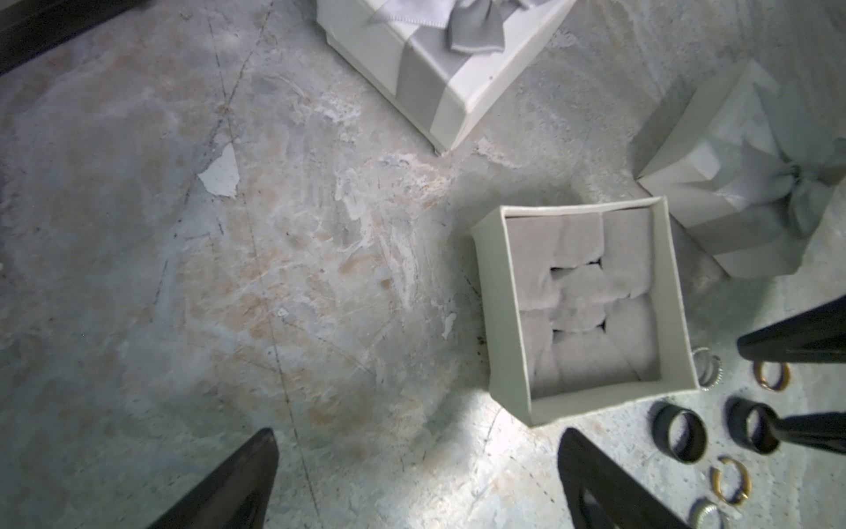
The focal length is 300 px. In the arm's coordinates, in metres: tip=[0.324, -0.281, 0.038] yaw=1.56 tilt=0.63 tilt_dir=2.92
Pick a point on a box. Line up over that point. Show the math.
Box: pixel (518, 393)
Spot straight below the gripper: (407, 409)
Error right in the image ~ 0.037 m
Error up in the image ~ 0.009 m
Image right, in the arm's axes = (cos(yaw), sin(yaw)) = (cos(1.56), sin(1.56)) = (0.011, 1.000)
Image up, in the arm's axes = (-sin(yaw), cos(yaw)) = (-1.000, 0.011)
Move = error right * image right + error up * image up = 0.037 * (0.011, 1.000) + 0.009 * (-1.000, 0.011) = (-0.009, 0.037) m
New position = tip + move = (0.324, -0.281) + (-0.009, 0.037) = (0.315, -0.244) m
Distance to move = sqrt((-0.009)**2 + 0.037**2) = 0.038 m
Lined up before the move (within 0.02 m)? 0.038 >= 0.02, so no
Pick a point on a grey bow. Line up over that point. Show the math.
Grey bow: pixel (471, 19)
Spot straight below the gripper: (407, 409)
Error right in the image ~ 0.018 m
Error up in the image ~ 0.131 m
Image right, in the arm's axes = (cos(yaw), sin(yaw)) = (cos(1.56), sin(1.56)) = (0.011, 1.000)
Image up, in the arm's axes = (-sin(yaw), cos(yaw)) = (-1.000, 0.011)
Move = error right * image right + error up * image up = 0.018 * (0.011, 1.000) + 0.131 * (-1.000, 0.011) = (-0.131, 0.019) m
New position = tip + move = (0.324, -0.281) + (-0.131, 0.019) = (0.193, -0.262) m
Distance to move = sqrt((-0.131)**2 + 0.019**2) = 0.132 m
Lined up before the move (within 0.02 m)? 0.132 >= 0.02, so no
